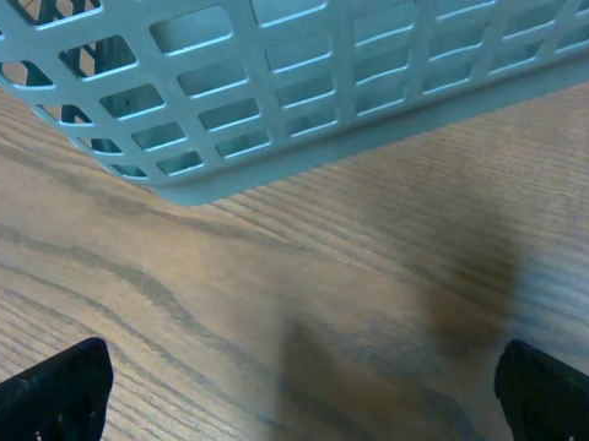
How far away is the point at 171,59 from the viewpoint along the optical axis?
5.65 inches

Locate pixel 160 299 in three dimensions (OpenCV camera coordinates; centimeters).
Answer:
(-7.4, 4.4, 22.2)

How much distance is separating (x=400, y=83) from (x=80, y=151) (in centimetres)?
23.4

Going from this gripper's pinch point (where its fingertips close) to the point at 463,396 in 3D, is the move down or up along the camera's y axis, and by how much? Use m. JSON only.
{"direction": "down", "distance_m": 0.043}

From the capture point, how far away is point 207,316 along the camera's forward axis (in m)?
0.211

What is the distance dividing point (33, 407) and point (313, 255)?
15.9 centimetres

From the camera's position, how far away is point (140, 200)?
0.261 metres

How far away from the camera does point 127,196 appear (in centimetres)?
26.4

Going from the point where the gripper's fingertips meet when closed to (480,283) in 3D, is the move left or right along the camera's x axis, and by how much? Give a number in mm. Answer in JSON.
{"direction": "right", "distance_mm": 91}

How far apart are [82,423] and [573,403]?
3.81 inches

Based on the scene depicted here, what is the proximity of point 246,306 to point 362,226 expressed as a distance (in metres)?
0.077

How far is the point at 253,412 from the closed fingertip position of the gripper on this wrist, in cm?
10.6

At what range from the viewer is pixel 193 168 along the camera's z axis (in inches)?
8.06

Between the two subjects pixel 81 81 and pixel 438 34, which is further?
pixel 438 34

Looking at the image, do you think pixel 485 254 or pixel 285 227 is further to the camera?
pixel 285 227

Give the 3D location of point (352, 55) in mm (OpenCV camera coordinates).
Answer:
(24, -68, 162)

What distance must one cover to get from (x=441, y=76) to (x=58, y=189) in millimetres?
256

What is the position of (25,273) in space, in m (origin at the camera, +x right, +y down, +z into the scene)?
(-0.167, 0.033, 0.248)

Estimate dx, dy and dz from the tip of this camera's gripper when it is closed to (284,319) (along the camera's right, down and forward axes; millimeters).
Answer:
(-6, 16, 108)

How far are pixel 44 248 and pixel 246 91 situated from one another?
0.181 meters

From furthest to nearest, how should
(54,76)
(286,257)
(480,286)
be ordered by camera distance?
(286,257), (480,286), (54,76)

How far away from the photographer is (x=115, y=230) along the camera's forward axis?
0.252 metres

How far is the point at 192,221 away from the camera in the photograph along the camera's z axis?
245mm

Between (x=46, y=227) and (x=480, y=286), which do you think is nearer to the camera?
(x=480, y=286)

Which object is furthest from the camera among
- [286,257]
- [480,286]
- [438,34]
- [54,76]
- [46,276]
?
[46,276]

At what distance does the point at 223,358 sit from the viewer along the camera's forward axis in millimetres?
199

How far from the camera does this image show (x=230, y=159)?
204 mm
